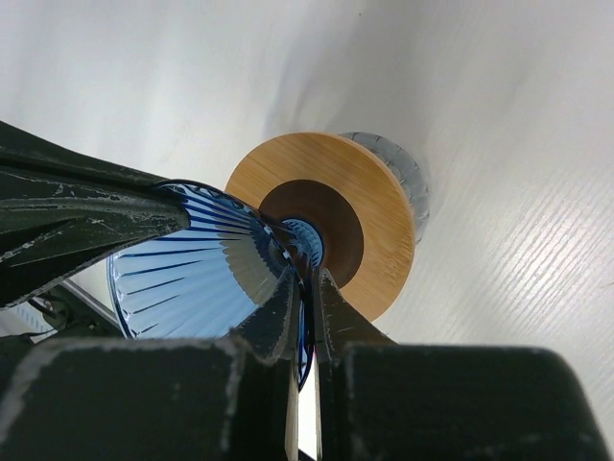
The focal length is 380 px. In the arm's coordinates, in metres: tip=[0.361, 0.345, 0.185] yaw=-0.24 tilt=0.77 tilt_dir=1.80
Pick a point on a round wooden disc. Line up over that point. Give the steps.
Round wooden disc: pixel (327, 158)
Going straight down, the gripper lands at: (357, 238)
Error right in the picture ≈ -0.018 m
Error up in the picture ≈ 0.044 m
Picture right, in the arm's axes = (cos(yaw), sin(yaw)) = (cos(-0.24), sin(-0.24)) = (0.971, -0.238)
Picture up, in the arm's axes = (-sin(yaw), cos(yaw)) = (0.238, 0.971)
Move = error right × picture right + error up × picture up = -0.018 × (0.971, -0.238) + 0.044 × (0.238, 0.971) = (-0.007, 0.047) m
Target = tip + move = (0.361, 0.345) + (-0.007, 0.047) = (0.354, 0.392) m
Length of the move = √((-0.007)² + 0.047²) = 0.048 m
Lined up already (within 0.02 m)? 0.048 ≥ 0.02, so no
